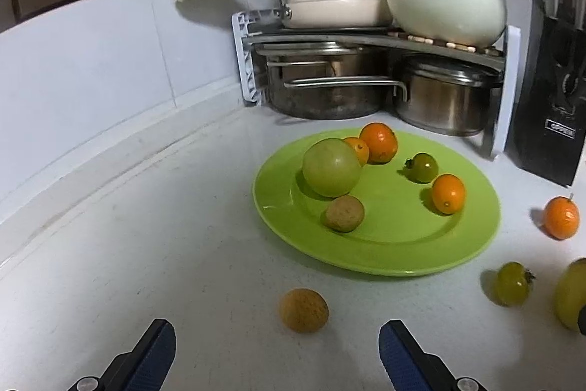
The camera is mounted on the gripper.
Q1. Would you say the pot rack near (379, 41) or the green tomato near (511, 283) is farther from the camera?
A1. The pot rack

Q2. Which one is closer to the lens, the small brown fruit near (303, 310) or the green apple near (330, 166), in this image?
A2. The small brown fruit

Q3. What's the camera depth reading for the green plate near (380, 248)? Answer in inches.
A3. 8.1 in

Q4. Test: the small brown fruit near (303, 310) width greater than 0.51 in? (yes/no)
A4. Yes

